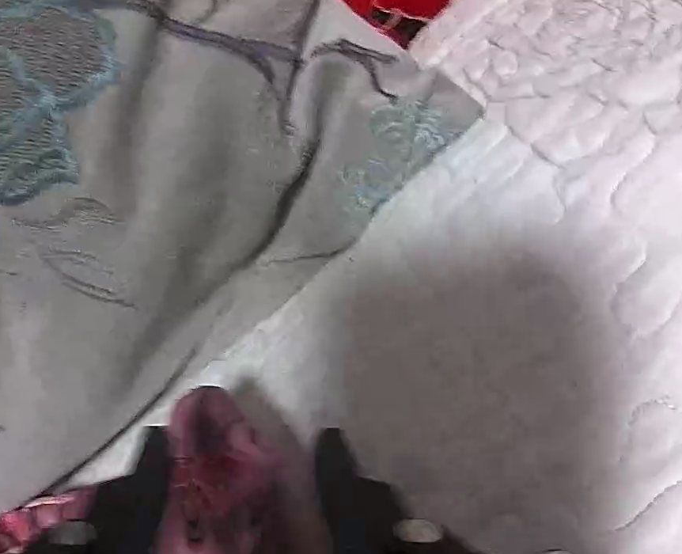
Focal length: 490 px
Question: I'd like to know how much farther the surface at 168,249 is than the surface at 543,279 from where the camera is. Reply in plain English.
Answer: The front-to-back separation from the surface at 543,279 back to the surface at 168,249 is 2.5 inches.

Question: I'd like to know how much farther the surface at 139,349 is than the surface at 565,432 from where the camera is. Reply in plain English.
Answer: The front-to-back separation from the surface at 565,432 back to the surface at 139,349 is 3.8 inches.

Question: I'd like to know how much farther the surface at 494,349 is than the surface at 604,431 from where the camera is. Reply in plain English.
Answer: The front-to-back separation from the surface at 604,431 back to the surface at 494,349 is 1.1 inches.

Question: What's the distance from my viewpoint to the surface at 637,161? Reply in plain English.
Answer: The scene depth at the surface at 637,161 is 4.5 inches.

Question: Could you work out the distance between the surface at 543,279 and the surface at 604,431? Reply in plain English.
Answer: The distance from the surface at 543,279 to the surface at 604,431 is 1.6 inches.

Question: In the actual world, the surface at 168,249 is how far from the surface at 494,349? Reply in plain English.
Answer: The 3D distance between the surface at 168,249 and the surface at 494,349 comes to 5.0 inches.

